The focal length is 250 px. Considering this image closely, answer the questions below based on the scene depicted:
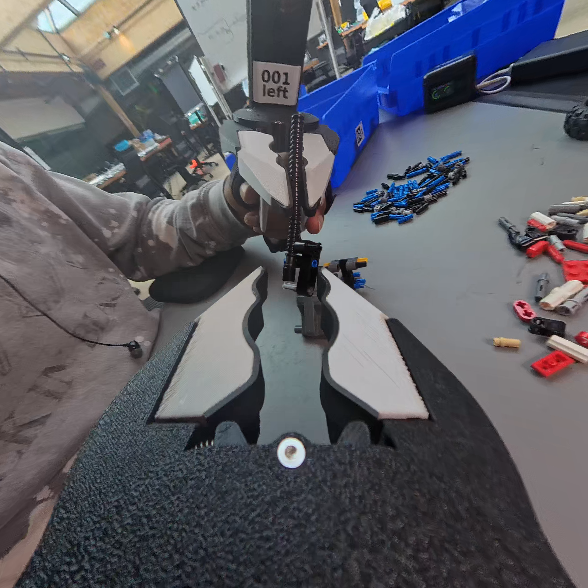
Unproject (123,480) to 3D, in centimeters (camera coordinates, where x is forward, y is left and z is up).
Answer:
(5.1, 3.5, -3.8)

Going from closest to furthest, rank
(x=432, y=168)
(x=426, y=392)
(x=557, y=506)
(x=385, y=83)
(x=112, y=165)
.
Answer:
(x=426, y=392) → (x=557, y=506) → (x=432, y=168) → (x=385, y=83) → (x=112, y=165)

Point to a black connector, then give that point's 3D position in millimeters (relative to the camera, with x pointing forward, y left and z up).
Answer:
(302, 264), at (141, -5, 17)

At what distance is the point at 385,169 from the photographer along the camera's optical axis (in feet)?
1.249

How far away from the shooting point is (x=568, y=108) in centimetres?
28.4

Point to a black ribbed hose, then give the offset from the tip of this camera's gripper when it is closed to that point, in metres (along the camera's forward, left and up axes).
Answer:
(294, 178), offset (-0.018, 0.000, 0.049)

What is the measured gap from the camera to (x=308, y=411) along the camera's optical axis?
17.8 centimetres

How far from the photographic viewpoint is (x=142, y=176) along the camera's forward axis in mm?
3186

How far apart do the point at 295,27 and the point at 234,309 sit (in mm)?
216

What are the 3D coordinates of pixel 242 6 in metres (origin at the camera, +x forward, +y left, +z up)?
(1.714, 0.356, 1.999)

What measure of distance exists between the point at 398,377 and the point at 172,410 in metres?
0.063

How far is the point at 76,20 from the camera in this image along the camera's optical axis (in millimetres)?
4604

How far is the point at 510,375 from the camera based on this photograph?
14.1 cm

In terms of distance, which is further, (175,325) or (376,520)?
(175,325)

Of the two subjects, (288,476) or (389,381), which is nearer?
(288,476)

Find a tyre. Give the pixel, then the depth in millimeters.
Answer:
(577, 122), 235 millimeters

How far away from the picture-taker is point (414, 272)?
22.1 centimetres

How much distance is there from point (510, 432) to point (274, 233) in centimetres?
22.2

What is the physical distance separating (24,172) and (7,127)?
624.9 cm

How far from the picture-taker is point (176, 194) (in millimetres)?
4675
